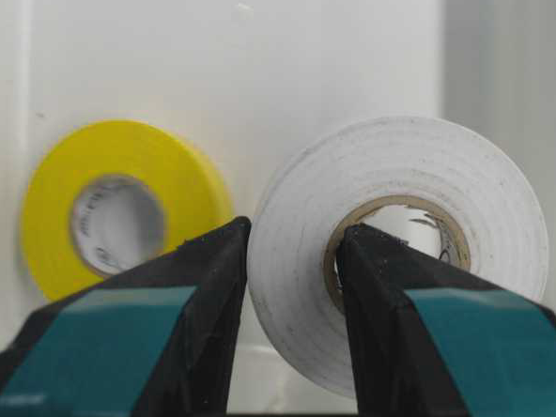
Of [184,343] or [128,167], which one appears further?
[128,167]

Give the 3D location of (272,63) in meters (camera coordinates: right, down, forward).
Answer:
(-0.002, -0.053, 0.219)

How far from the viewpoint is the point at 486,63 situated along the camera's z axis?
204 mm

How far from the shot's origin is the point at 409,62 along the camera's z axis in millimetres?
210

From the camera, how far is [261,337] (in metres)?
0.218

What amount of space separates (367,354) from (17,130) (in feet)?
0.594

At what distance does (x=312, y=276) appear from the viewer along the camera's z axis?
0.133m

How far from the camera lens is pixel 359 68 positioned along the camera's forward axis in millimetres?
213

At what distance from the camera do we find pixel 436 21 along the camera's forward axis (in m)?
0.209

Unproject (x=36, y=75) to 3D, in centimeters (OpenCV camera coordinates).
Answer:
(-9.5, -5.2, 23.5)

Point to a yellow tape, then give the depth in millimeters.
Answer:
(115,206), 226 millimeters

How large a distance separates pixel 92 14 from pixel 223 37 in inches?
2.13

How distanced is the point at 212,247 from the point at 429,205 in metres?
0.048

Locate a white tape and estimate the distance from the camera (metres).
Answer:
(406, 169), 0.129 metres

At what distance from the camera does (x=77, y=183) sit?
0.210 meters

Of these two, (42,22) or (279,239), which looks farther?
(42,22)

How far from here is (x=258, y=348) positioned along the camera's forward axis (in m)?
0.218

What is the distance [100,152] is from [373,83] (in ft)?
0.326

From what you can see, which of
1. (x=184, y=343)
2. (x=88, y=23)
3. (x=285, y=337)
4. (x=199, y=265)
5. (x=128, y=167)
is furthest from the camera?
(x=88, y=23)
